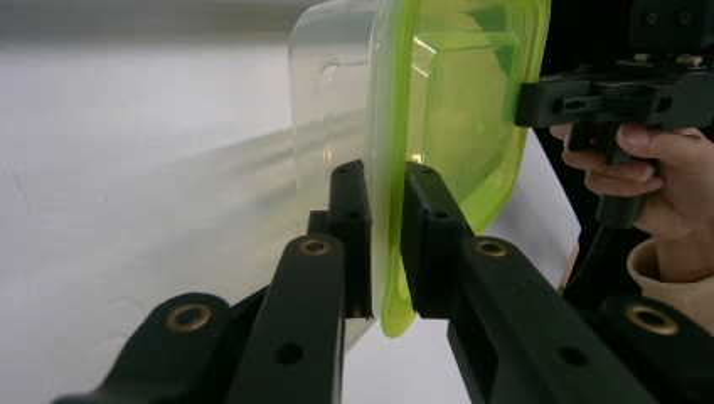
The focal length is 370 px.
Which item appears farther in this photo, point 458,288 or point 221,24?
point 221,24

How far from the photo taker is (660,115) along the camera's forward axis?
190 mm

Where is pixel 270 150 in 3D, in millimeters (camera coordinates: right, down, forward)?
(-41, -24, 172)

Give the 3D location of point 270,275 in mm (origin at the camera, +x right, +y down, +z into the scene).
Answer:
(-36, 30, 151)

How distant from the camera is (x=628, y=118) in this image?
0.654 feet

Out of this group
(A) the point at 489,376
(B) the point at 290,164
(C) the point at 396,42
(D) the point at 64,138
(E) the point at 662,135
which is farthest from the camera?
(E) the point at 662,135

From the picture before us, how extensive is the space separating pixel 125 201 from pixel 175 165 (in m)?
0.023

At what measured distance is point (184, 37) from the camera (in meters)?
0.161

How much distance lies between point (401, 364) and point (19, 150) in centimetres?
17.5

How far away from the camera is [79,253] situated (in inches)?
4.36

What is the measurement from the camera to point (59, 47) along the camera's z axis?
0.413ft

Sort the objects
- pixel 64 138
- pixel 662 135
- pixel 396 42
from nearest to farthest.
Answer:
pixel 396 42
pixel 64 138
pixel 662 135

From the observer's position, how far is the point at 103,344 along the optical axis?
10.7 cm

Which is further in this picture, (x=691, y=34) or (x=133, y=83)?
(x=691, y=34)

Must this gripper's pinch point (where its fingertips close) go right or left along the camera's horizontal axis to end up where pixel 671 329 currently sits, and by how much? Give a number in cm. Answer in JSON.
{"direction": "right", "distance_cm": 4.4}

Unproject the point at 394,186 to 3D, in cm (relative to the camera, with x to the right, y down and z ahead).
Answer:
(1.1, -0.5, 10.5)

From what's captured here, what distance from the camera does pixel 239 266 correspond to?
144 millimetres

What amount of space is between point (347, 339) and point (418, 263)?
3.77 inches

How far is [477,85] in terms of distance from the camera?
0.185m

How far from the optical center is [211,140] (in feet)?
0.504

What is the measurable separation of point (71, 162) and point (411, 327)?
0.167 meters

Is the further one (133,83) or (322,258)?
(133,83)

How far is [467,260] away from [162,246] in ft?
0.345

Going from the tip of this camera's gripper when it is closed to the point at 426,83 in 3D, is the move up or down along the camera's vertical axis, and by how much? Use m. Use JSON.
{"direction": "up", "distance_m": 0.051}

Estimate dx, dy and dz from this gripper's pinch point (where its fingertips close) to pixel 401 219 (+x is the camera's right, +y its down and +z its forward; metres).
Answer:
(0.008, 0.010, 0.000)

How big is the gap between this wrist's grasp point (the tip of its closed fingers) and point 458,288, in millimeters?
40

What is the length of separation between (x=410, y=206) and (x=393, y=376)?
116 mm
